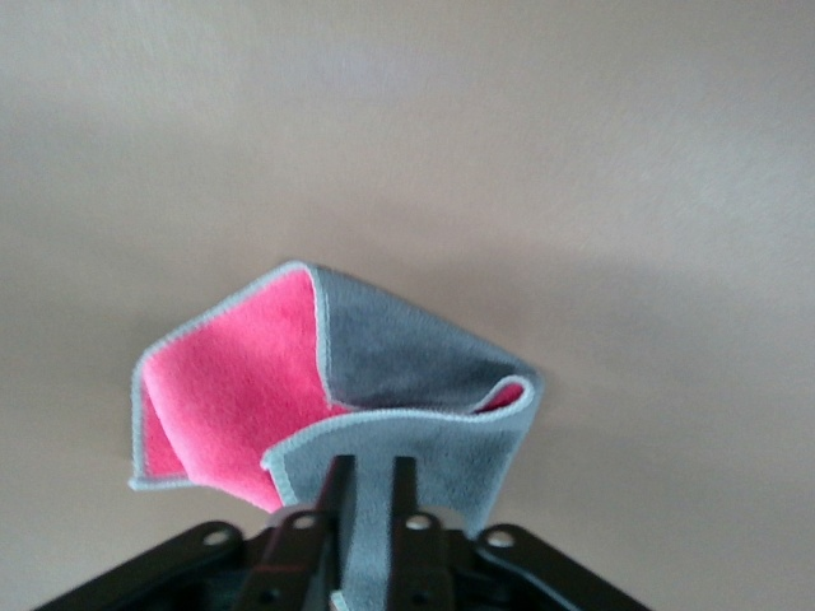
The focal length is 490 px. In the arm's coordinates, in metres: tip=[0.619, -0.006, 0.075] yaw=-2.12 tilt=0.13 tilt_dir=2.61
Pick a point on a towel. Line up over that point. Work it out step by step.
Towel: pixel (310, 368)
Spot straight below the gripper: (384, 415)
Gap right in the picture ≈ -0.035 m
Gap up in the picture ≈ 0.015 m
Picture right, in the arm's axes = (cos(yaw), sin(yaw)) = (cos(-2.12), sin(-2.12)) = (-0.522, -0.853)
Picture up, in the arm's axes = (-sin(yaw), cos(yaw)) = (0.853, -0.522)
Move = gap right × picture right + gap up × picture up = -0.035 × (-0.522, -0.853) + 0.015 × (0.853, -0.522) = (0.031, 0.022) m
New position = tip + move = (0.619, -0.006) + (0.031, 0.022) = (0.650, 0.016) m
Distance to move = √(0.031² + 0.022²) = 0.038 m
Lined up before moving (within 0.02 m)? 0.038 ≥ 0.02, so no
